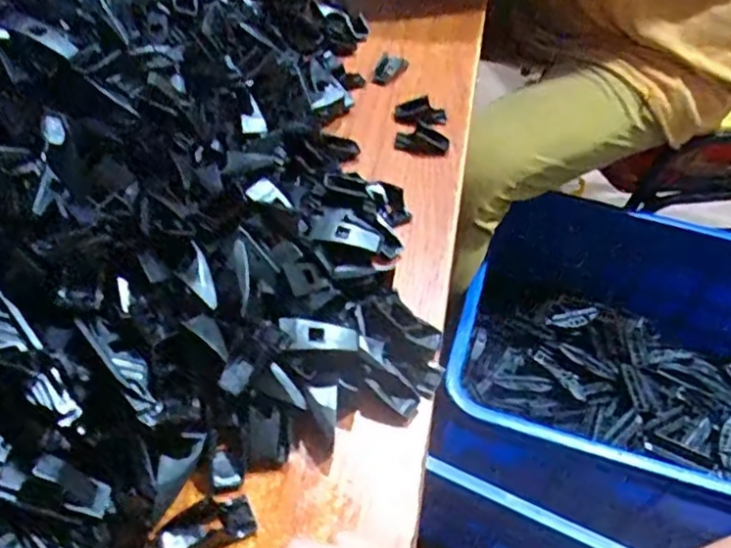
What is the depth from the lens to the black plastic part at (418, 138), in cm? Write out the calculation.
Opposite edges: (396, 134), (449, 146)
Actual span parallel to the image plane ≈ 4.2 cm
Span in the image = sqrt((449 - 396)^2 + (146 - 134)^2) = 54 px
Focal length ≈ 660 px
Depth = focal length * actual span / span in the image = 660 * 4.2 / 54 = 51.3 cm
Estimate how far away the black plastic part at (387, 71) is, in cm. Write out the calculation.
Opposite edges: (397, 56), (381, 85)
Actual span parallel to the image plane ≈ 3.0 cm
Span in the image = sqrt((397 - 381)^2 + (85 - 56)^2) = 33 px
Depth = focal length * actual span / span in the image = 660 * 3.0 / 33 = 60.0 cm
